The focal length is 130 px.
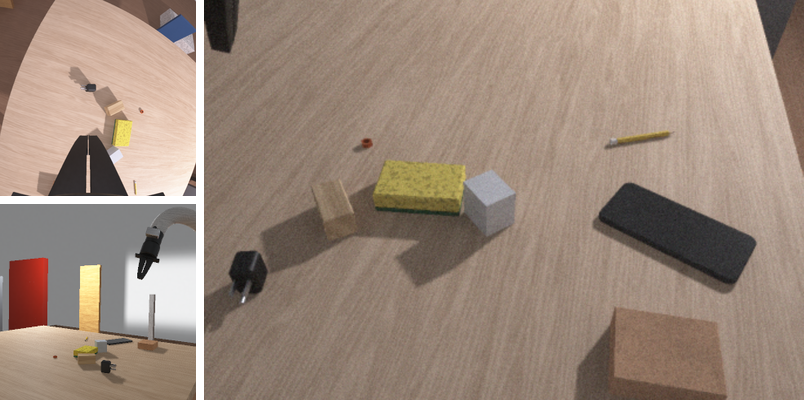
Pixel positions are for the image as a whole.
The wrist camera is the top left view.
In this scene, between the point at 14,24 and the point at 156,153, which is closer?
the point at 156,153

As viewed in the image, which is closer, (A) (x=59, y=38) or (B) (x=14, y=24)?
(A) (x=59, y=38)

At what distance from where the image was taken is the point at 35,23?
1.131 m

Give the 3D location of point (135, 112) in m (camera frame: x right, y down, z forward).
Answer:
(0.150, 0.059, 0.512)

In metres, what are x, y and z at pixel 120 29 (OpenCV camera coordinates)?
(0.102, -0.300, 0.520)

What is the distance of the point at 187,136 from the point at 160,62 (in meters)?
0.460

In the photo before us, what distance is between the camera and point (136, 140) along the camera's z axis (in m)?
0.508

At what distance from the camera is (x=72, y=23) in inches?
17.66

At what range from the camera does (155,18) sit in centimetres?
174.4

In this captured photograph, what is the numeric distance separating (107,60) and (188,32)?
62.82 inches

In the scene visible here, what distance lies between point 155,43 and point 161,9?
205.5 centimetres

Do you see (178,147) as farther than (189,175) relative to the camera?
No

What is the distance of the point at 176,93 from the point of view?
613mm

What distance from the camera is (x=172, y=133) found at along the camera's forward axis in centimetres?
58.8

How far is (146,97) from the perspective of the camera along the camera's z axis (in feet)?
1.764

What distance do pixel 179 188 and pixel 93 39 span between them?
101.0 cm

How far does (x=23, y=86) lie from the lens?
37.8 centimetres
